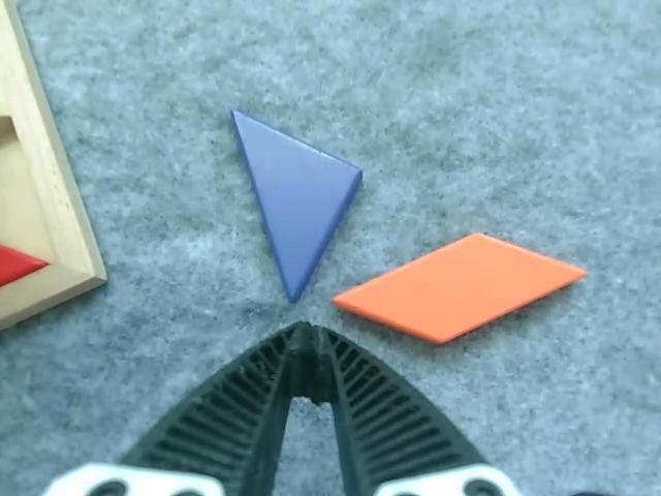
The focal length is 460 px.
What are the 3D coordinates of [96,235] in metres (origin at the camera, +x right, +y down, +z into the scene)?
(-0.079, -0.004, 0.151)

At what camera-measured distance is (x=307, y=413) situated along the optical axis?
13.6cm

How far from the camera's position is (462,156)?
0.499 ft

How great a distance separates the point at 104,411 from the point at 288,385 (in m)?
0.065

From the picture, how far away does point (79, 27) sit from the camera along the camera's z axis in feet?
0.553

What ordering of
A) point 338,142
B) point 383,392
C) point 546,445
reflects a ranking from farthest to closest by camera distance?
point 338,142 → point 546,445 → point 383,392

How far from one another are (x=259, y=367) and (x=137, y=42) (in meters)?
0.128

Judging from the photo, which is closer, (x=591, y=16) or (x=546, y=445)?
(x=546, y=445)

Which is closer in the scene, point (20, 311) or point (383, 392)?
point (383, 392)

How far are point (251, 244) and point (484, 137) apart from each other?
84 millimetres

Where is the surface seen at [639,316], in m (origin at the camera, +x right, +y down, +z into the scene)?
(0.089, 0.021, 0.141)

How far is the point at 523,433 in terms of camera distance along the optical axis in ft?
0.441

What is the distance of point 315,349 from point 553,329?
7.4 cm

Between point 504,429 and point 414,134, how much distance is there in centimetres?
9.4

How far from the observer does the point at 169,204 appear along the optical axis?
0.152 meters

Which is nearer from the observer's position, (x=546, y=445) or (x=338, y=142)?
(x=546, y=445)

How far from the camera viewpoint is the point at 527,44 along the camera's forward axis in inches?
6.29

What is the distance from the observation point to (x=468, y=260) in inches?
5.39

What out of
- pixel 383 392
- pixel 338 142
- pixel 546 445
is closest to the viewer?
pixel 383 392

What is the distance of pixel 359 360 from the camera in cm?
11.0

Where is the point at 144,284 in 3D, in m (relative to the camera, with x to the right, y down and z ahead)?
(-0.062, 0.011, 0.146)

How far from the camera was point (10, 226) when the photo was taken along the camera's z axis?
0.491 feet

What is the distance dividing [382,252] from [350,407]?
60mm
